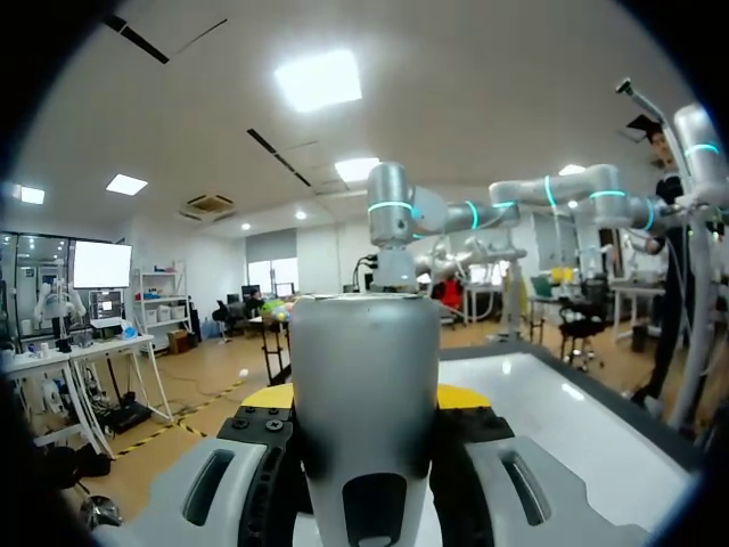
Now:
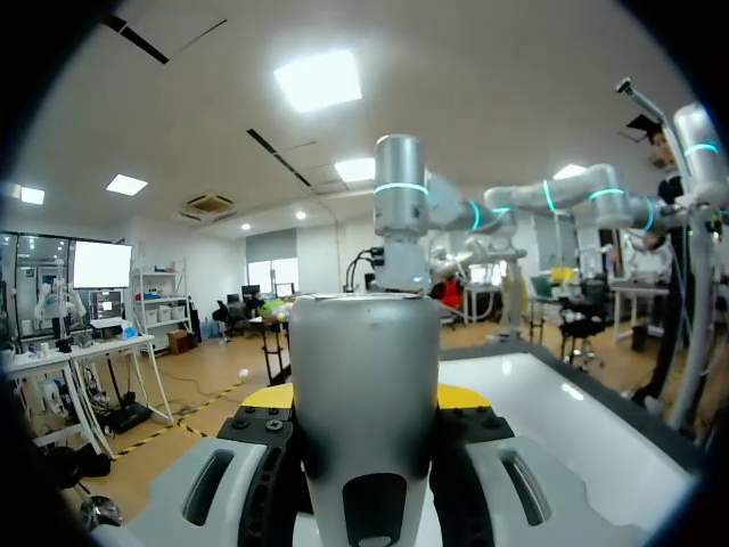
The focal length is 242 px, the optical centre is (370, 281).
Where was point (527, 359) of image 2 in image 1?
[527, 359]
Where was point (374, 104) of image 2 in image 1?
[373, 105]
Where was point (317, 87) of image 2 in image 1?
[317, 87]
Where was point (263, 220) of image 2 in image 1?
[263, 220]
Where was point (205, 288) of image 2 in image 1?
[205, 288]
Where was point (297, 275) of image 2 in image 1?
[297, 274]
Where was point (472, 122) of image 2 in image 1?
[472, 122]
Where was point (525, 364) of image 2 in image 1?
[525, 364]
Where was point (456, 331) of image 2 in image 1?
[456, 330]
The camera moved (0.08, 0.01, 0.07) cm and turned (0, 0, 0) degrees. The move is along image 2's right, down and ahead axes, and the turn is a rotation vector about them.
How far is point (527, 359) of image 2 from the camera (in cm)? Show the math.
Match in image 1: (527, 359)
Lens distortion: too large to triangulate
Estimated depth ≈ 57.7 cm
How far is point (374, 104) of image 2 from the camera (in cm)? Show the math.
Match in image 1: (373, 105)
Lens distortion: too large to triangulate
Estimated depth ≈ 180.7 cm
